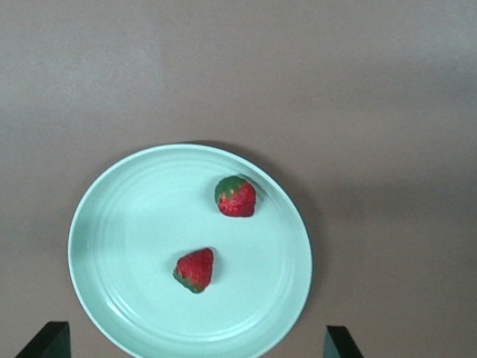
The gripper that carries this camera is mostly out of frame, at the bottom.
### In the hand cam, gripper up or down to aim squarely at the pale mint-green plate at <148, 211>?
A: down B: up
B

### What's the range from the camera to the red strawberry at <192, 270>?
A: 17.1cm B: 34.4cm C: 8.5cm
B

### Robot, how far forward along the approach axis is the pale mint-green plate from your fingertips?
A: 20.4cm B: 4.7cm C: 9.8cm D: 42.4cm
A

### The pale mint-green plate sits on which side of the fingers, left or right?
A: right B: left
B

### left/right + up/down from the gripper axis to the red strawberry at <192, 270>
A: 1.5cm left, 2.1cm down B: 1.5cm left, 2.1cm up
A

